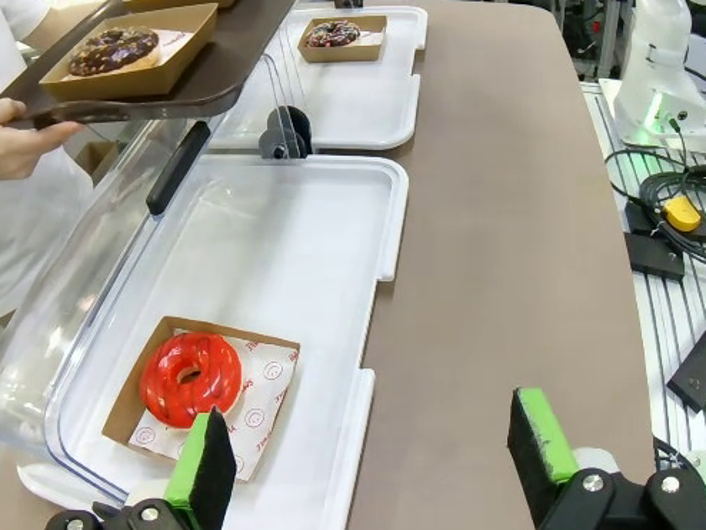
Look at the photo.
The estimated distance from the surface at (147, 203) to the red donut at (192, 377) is 6.9 inches.
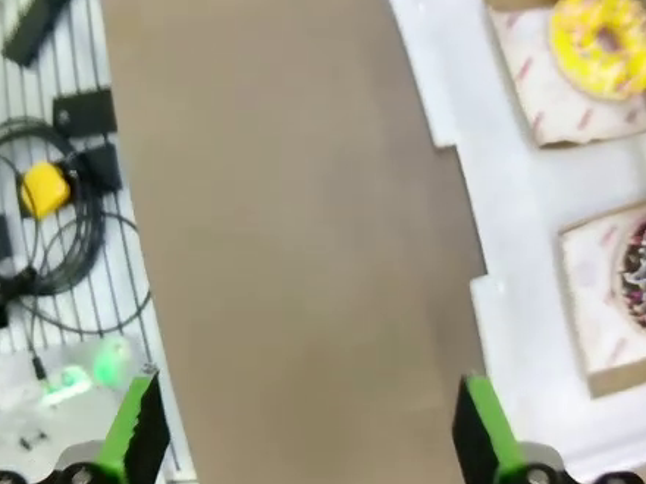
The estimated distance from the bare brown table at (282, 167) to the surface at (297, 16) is 5.1 inches.
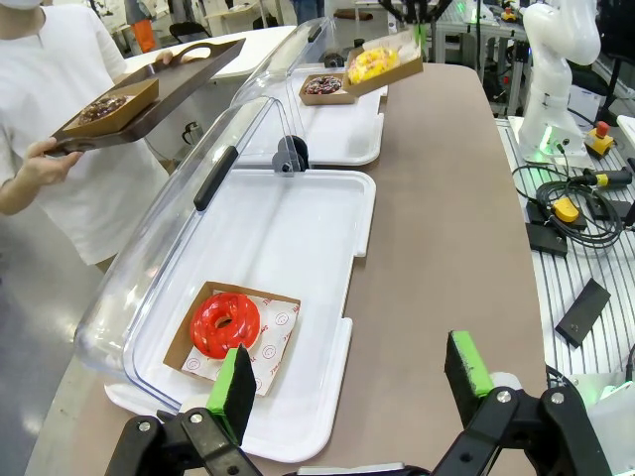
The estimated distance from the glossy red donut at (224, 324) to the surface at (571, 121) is 38.1 inches.
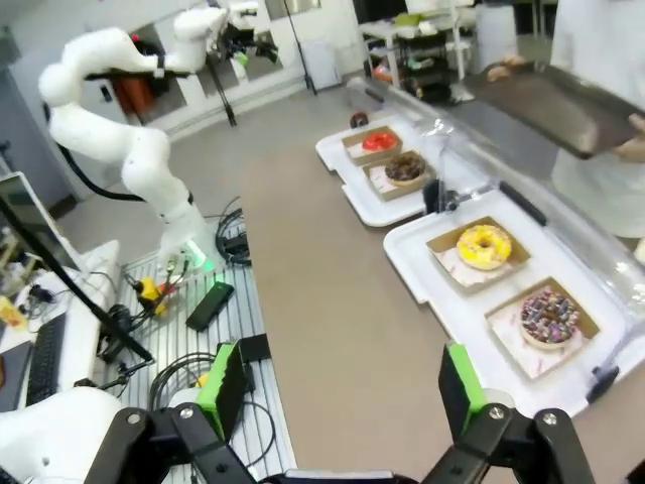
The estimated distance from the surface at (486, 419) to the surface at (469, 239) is 22.5 inches.
